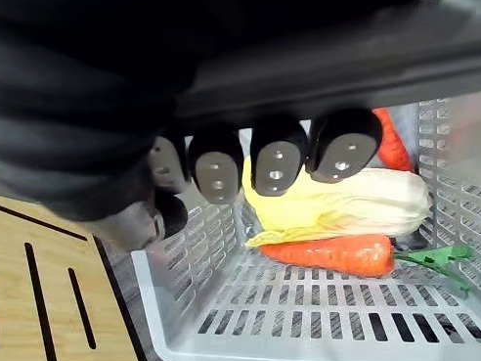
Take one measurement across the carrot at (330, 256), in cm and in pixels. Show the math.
Physical size: about 12.6 cm
Opposite edges: (265, 256), (391, 256)
Size in pixels = 391 - 265 = 126 px
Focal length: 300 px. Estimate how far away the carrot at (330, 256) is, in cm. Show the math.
Depth = focal length * physical size / size in pixels = 300 * 12.6 / 126 = 30.0 cm
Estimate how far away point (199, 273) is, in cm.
29.2
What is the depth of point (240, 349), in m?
0.239
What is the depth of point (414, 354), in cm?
20.9
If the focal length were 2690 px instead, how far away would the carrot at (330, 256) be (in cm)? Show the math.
Depth = focal length * physical size / size in pixels = 2690 * 12.6 / 126 = 269.0 cm
